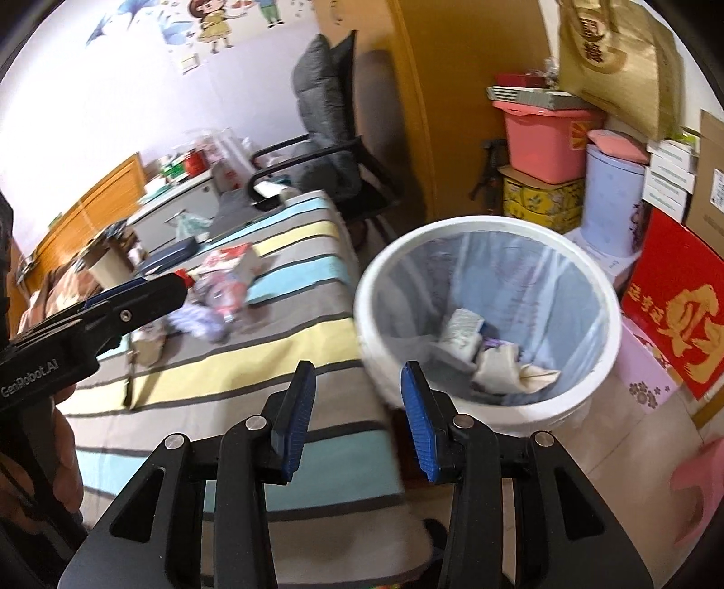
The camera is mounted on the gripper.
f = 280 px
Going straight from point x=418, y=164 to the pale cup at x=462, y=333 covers 555 mm.
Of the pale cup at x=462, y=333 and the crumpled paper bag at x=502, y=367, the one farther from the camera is the pale cup.
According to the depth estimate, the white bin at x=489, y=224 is 286 mm from the camera.
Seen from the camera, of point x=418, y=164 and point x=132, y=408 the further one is point x=418, y=164.
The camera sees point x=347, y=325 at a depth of 229 mm.
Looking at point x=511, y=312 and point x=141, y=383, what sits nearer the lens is point x=141, y=383.
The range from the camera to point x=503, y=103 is 490 mm.
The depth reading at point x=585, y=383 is 128 mm.
